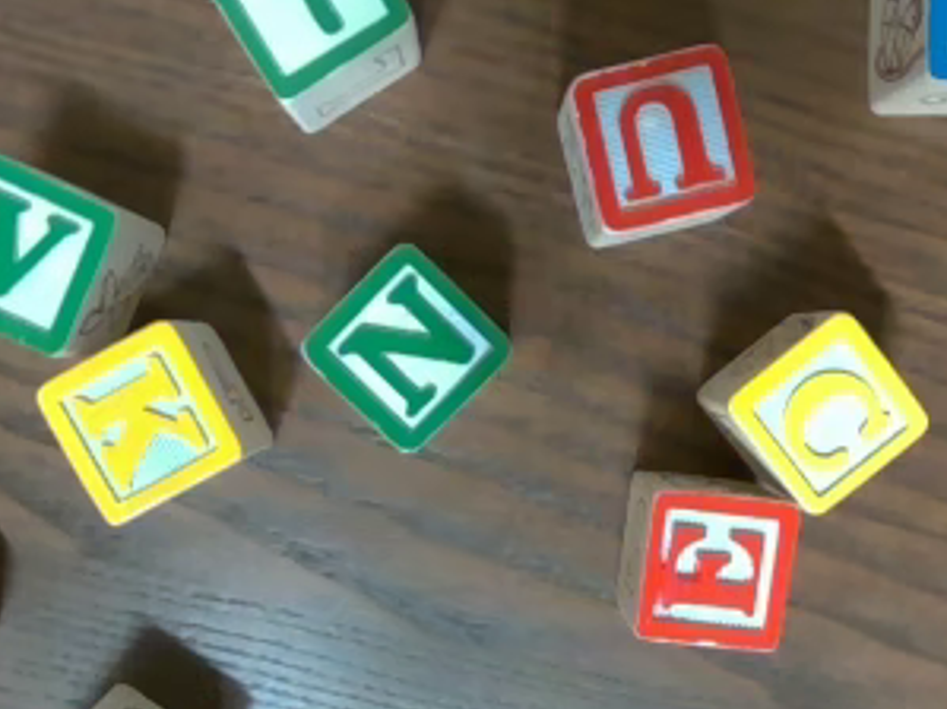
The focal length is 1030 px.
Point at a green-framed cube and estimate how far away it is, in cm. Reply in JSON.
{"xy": [406, 349], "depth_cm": 19.4}
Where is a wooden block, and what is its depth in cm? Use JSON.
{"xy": [650, 131], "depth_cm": 19.1}
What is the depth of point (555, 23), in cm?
21.7
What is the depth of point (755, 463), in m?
0.211
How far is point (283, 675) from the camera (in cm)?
23.2
